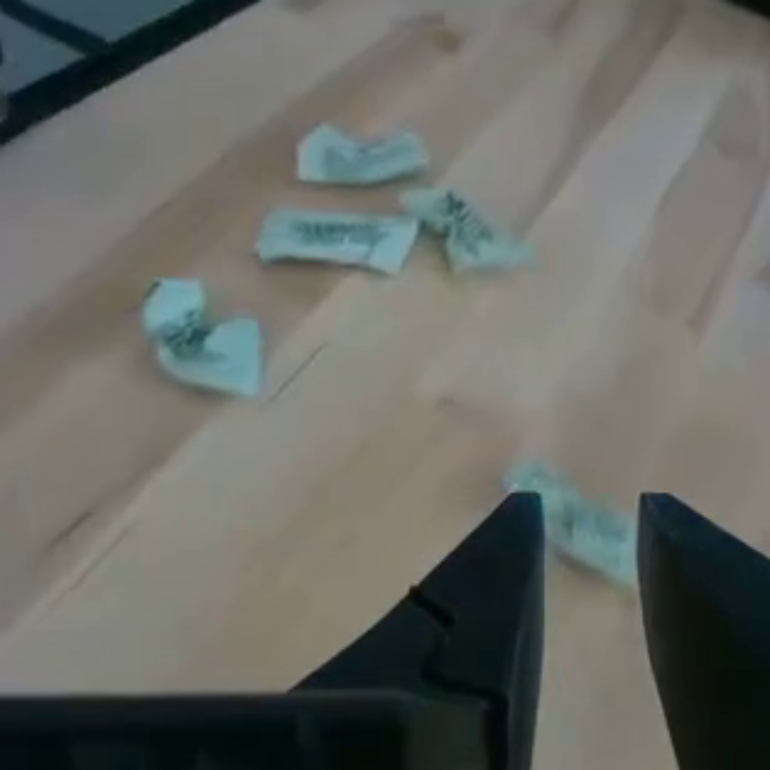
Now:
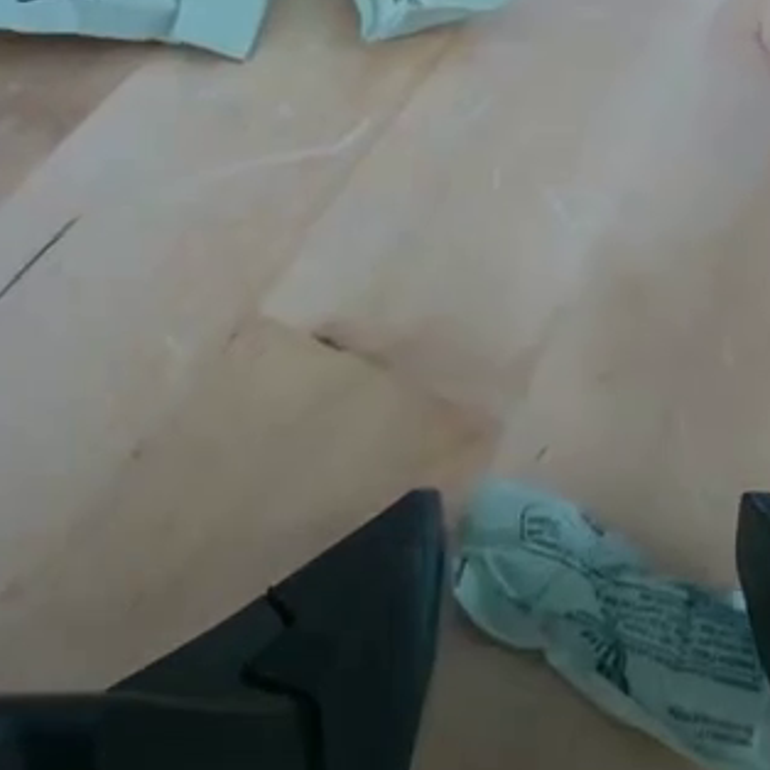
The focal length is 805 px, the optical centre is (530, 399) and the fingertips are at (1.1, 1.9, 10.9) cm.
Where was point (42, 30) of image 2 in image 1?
[308, 257]
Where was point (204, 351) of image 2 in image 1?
[392, 403]
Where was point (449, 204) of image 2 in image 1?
[496, 350]
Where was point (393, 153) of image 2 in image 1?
[469, 325]
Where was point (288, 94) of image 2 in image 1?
[417, 294]
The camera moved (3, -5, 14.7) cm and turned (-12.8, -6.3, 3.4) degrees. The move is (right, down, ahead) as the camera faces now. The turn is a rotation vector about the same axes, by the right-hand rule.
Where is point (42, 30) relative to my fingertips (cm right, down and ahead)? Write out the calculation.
In image 1: (308, 257)
Lens distortion: small
Without the rotation = (308, 257) rotated by (12.8, 6.3, -3.4) degrees = (376, 79)
Shift in x = 376 − 42 = 334 px
Pixels from centre = 376 − 530 = -154 px
Depth = (focal length × move right − pixels from centre × move ahead) ÷ shift = (805 × 3 − (-154) × 14.7) ÷ 334 = (2415 − (-2263.8)) ÷ 334 = 4678.8 ÷ 334 = 14.0 cm
Right of the camera = (x − centre x) × depth ÷ focal length = (42 − 530) × 14.0 ÷ 805 = -8.5 cm
Down from the camera = (y − centre y) × depth ÷ focal length = (30 − 399) × 14.0 ÷ 805 = -6.4 cm
Offset = (right, down, depth) − fingertips = (-8.5, -6.4, 14.0) − (1.1, 1.9, 10.9) = (-9.6, -8.3, 3.1) cm
Is that point where the fingertips would close? no
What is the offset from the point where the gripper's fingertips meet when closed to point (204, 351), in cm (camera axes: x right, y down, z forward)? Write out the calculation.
In image 1: (392, 403)
Lens distortion: small
Without the rotation = (392, 403) rotated by (12.8, 6.3, -3.4) degrees = (475, 227)
Shift in x = 475 − 204 = 271 px
Pixels from centre = 475 − 530 = -55 px
Depth = (focal length × move right − pixels from centre × move ahead) ÷ shift = (805 × 3 − (-55) × 14.7) ÷ 271 = (2415 − (-808.5)) ÷ 271 = 3223.5 ÷ 271 = 11.9 cm
Right of the camera = (x − centre x) × depth ÷ focal length = (204 − 530) × 11.9 ÷ 805 = -4.8 cm
Down from the camera = (y − centre y) × depth ÷ focal length = (351 − 399) × 11.9 ÷ 805 = -0.7 cm
Offset = (right, down, depth) − fingertips = (-4.8, -0.7, 11.9) − (1.1, 1.9, 10.9) = (-5.9, -2.6, 1.0) cm
Is that point where the fingertips would close? no
